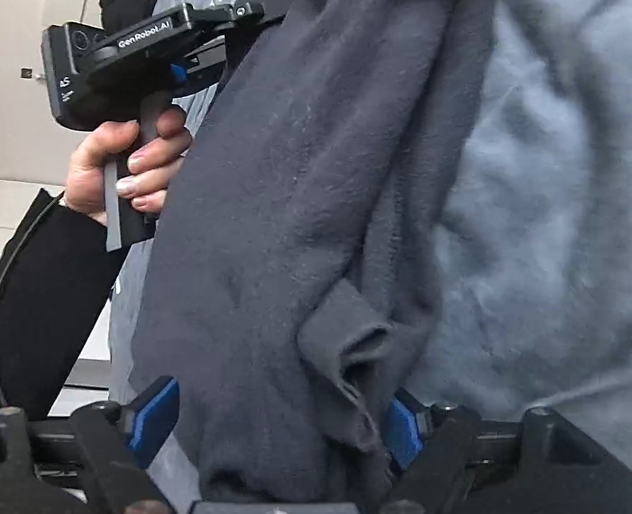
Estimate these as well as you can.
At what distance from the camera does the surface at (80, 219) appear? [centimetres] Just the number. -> 30.4
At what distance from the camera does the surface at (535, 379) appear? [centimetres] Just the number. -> 11.3
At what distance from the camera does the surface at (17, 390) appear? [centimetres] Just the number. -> 27.5
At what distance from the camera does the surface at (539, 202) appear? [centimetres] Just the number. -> 11.4
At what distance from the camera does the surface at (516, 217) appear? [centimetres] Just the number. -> 12.1
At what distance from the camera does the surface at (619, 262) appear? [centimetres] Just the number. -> 9.3
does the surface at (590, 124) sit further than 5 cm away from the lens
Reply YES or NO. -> YES
